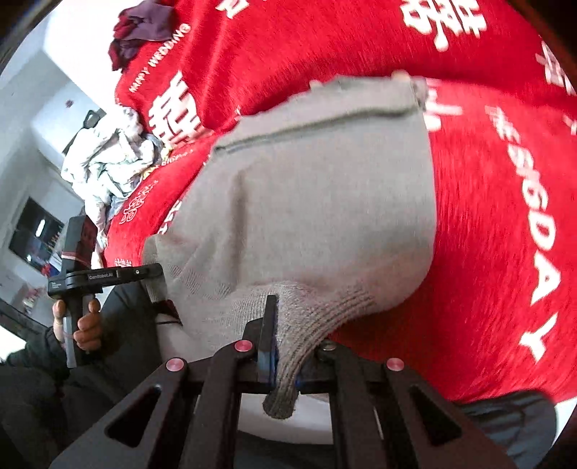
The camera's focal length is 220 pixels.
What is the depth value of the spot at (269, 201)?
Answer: About 24.5 centimetres.
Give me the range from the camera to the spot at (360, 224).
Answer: The camera is 17.5 centimetres from the spot at (360, 224).
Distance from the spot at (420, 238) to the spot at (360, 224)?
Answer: The distance is about 5.2 centimetres.
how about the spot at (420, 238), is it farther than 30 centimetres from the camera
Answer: no
